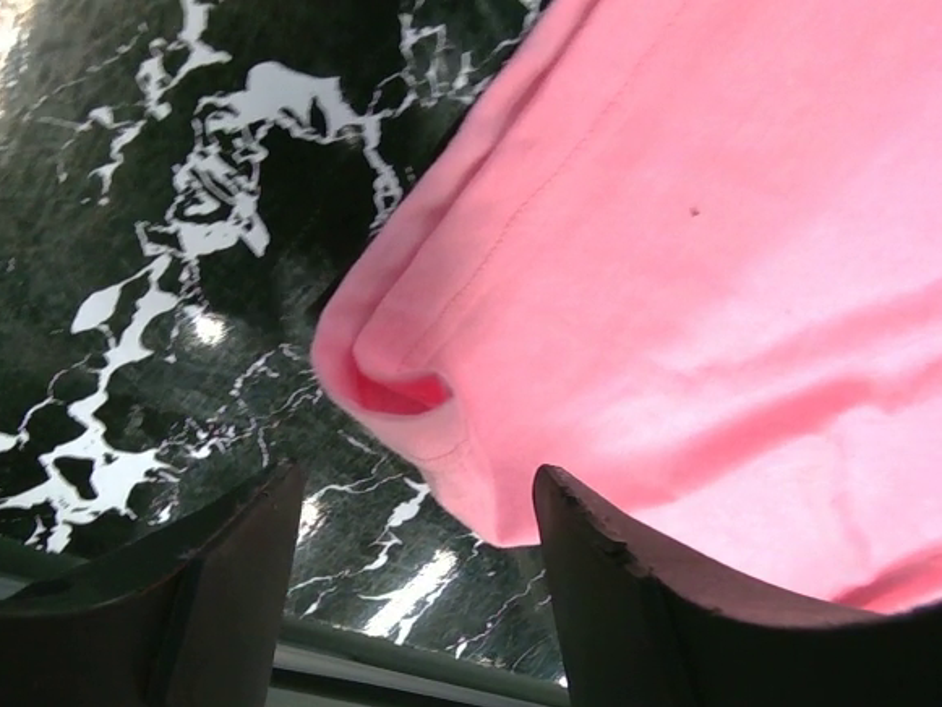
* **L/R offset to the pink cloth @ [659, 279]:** Right: 6.9 cm
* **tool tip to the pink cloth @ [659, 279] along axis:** 6.3 cm
